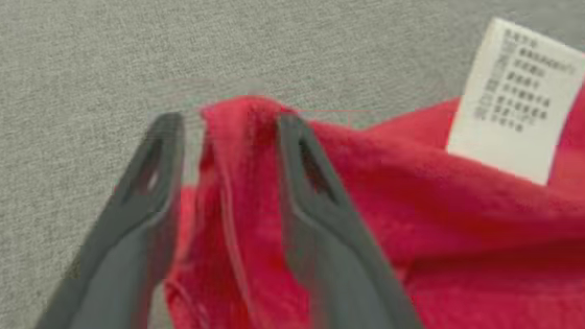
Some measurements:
Estimate the camera's range to the surface at [325, 14]. about 22.6 cm
How distant is the surface at [476, 297] from the surface at [295, 52]? about 11.1 cm
Would you say the surface at [295, 52] sits under 10 cm away from the camera? no
Determine whether the surface at [31, 214] or the surface at [484, 146] is closer to the camera. the surface at [484, 146]
Where along the depth axis is the surface at [476, 297], counting from the camera? about 15.0 cm
